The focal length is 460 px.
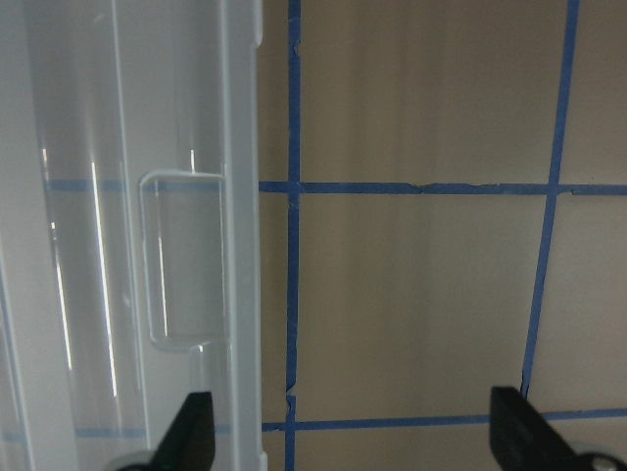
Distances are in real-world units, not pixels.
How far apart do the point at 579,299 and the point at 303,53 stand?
0.354 meters

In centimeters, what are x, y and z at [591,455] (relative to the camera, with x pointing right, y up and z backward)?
(6.4, -5.1, -10.5)

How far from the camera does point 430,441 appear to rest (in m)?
0.476

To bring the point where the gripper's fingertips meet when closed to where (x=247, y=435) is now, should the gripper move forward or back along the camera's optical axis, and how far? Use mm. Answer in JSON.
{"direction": "forward", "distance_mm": 66}

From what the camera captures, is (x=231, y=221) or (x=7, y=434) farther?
(x=7, y=434)

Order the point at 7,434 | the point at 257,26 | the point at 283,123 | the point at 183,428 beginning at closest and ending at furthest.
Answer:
the point at 183,428
the point at 257,26
the point at 283,123
the point at 7,434

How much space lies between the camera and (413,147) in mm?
401

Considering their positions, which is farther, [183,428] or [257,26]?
[257,26]

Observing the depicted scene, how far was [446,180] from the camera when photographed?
1.347 feet

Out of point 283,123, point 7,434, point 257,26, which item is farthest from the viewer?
point 7,434

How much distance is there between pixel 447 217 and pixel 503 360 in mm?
164

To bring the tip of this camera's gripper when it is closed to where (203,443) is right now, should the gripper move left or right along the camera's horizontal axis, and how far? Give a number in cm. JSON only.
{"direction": "left", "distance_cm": 4.4}

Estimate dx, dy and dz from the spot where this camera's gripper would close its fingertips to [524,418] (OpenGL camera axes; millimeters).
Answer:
(45, 8, 37)

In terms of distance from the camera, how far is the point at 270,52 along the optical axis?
37.3 cm

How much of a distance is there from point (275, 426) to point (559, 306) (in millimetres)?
307

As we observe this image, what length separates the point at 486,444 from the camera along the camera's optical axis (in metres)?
0.483

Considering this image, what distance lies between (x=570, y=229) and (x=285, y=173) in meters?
0.275

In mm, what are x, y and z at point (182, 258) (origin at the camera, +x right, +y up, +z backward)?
(-119, -21, -408)

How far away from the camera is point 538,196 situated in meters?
0.422

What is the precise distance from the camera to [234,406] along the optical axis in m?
0.225

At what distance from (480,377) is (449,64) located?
304 mm

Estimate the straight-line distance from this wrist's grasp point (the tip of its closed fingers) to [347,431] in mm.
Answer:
337

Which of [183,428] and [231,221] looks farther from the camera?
[231,221]

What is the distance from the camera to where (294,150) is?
0.393 meters

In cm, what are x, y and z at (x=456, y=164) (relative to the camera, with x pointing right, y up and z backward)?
(12.6, 6.4, -40.8)

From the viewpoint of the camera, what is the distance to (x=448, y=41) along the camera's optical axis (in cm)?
38.2

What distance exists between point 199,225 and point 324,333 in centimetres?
15.5
